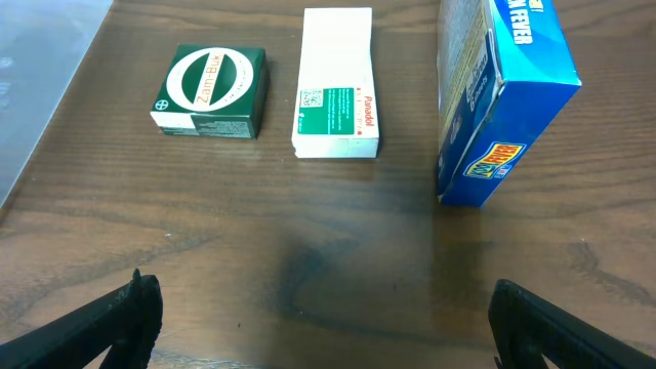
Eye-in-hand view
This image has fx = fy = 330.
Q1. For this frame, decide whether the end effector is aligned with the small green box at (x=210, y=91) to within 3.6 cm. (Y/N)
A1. N

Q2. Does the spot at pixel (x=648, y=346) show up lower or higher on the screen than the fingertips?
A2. lower

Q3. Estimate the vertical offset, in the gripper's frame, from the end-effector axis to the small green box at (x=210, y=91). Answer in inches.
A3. up: 1.4 in

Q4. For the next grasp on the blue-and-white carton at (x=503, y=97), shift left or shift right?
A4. right

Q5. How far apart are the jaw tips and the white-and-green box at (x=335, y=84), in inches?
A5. 5.9 in

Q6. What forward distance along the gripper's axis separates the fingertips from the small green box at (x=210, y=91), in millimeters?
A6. 143 mm

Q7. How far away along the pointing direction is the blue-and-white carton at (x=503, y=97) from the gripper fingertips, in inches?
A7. 2.0 in

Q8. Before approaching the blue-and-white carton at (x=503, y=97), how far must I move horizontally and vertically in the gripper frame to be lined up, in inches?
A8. right: 2.5 in and up: 1.9 in

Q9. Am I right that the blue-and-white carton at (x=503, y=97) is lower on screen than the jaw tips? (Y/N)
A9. N

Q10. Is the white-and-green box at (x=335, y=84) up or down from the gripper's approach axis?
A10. up

